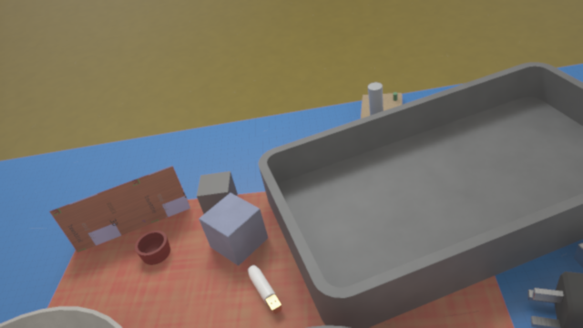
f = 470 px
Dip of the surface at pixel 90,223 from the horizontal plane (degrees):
90
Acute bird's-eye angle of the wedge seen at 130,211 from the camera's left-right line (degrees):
22
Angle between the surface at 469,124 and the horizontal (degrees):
0
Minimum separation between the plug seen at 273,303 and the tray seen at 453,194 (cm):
2.6
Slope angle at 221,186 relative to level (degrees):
0
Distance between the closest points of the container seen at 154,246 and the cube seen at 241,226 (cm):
3.8
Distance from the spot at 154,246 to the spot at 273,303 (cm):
14.6
